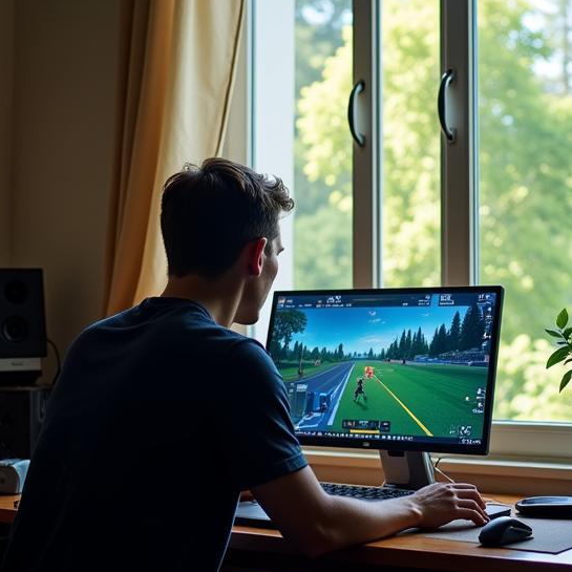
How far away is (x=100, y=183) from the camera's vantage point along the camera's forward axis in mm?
3507

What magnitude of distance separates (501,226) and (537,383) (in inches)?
16.3

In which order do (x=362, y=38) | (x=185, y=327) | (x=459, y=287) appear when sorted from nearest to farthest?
(x=185, y=327), (x=459, y=287), (x=362, y=38)

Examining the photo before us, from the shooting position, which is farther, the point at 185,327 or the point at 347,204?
the point at 347,204

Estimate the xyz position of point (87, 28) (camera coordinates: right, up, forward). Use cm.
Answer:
(-60, 77, 354)

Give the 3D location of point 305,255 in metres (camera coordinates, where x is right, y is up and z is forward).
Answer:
(0.06, 0.09, 3.34)

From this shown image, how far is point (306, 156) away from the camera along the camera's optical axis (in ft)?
11.1

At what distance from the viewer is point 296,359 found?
2.72 meters

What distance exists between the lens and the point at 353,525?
199 cm

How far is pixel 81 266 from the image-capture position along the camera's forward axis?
3.53 metres

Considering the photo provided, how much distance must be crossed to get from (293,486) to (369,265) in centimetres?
129

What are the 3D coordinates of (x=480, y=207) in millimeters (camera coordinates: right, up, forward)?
(487, 198, 2955)

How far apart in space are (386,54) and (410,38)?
17 cm

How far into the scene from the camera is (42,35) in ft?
11.9

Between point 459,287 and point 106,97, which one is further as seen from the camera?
point 106,97

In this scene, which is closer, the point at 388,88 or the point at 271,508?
the point at 271,508

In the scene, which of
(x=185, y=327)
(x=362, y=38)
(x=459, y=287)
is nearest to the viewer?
(x=185, y=327)

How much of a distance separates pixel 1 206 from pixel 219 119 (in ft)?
2.85

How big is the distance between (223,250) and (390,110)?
147cm

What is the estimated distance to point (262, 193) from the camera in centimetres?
204

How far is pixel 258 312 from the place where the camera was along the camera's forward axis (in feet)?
7.10

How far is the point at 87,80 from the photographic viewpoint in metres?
3.53

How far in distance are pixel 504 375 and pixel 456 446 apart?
0.63 metres
